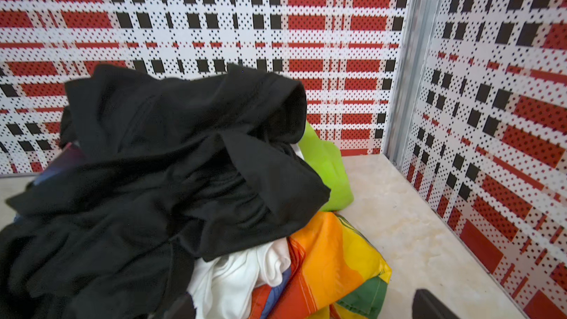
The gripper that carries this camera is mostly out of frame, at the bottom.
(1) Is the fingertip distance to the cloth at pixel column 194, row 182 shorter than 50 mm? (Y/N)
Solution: N
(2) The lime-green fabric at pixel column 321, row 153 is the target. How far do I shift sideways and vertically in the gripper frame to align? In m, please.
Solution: 0.024 m right and 0.024 m down
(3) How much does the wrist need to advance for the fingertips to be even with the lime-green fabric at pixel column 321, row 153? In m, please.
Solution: 0.209 m
